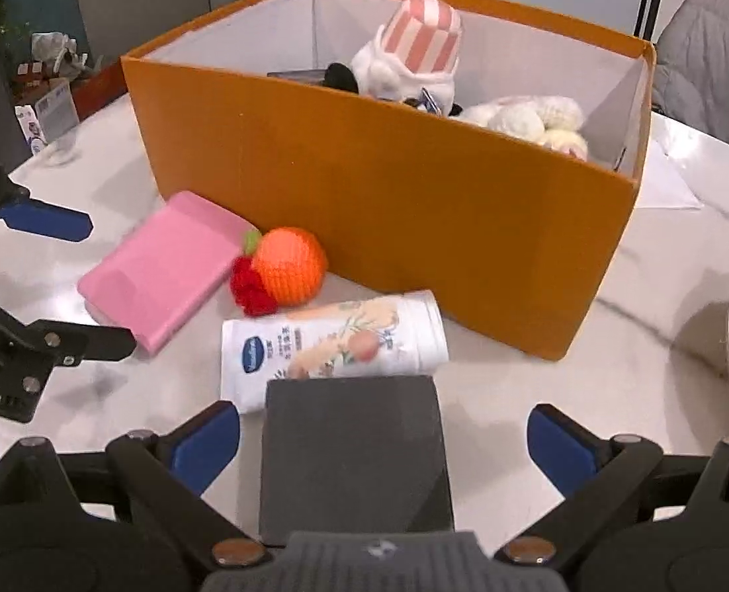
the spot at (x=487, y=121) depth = 12.2 in.
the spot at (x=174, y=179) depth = 12.3 in.
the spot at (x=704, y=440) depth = 8.2 in.
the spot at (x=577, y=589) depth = 1.8 in.
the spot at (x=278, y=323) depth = 9.9 in.
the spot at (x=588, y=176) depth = 6.5 in.
